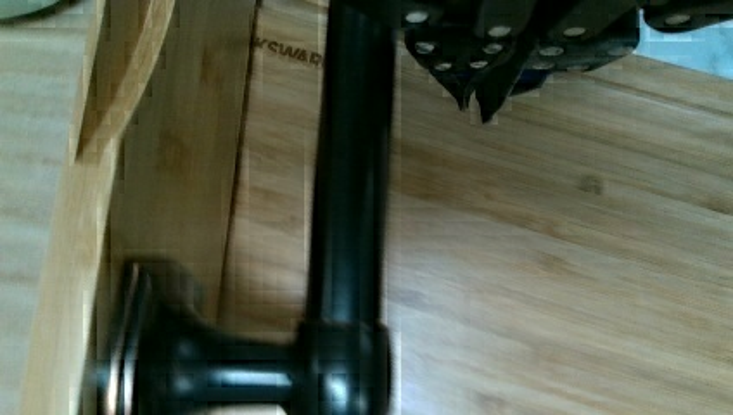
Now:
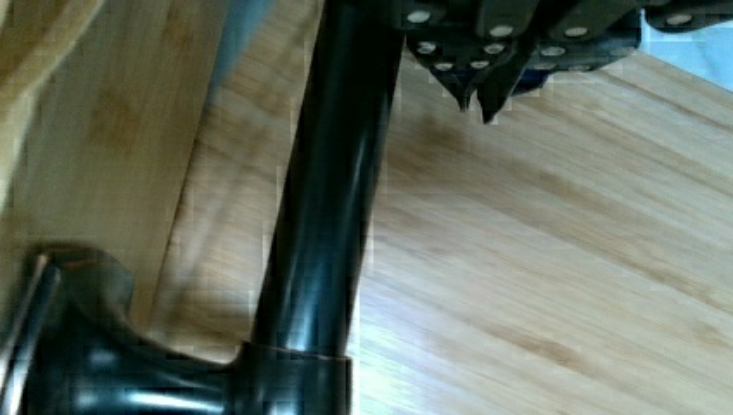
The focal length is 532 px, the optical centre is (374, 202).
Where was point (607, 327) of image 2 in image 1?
[463, 269]
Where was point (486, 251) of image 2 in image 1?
hidden
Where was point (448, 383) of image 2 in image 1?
hidden
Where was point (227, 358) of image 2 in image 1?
hidden
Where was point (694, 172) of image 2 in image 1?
[537, 118]
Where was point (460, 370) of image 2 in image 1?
hidden
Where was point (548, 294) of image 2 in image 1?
[405, 246]
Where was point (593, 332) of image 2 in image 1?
[450, 275]
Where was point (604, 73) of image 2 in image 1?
hidden
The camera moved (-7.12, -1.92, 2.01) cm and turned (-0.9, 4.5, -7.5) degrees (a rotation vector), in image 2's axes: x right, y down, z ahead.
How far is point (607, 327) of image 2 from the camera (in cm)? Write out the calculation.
In image 1: (463, 269)
Lens distortion: small
Without the rotation = (463, 269) rotated by (0.9, -4.5, 7.5) degrees = (412, 268)
Disparity in x = 412 − 607 = -195 px
Pixels from centre = 412 − 374 = 38 px
Depth = (focal length × move right − pixels from centre × move ahead) / disparity = (532 × (-7.12) − 38 × 2.01) / (-195) = (-3787.84 − 76.38) / (-195) = -3864.22 / (-195) = 19.8 cm
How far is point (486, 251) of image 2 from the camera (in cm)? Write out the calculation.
In image 1: hidden, so can't triangulate
Depth ≈ 19.8 cm
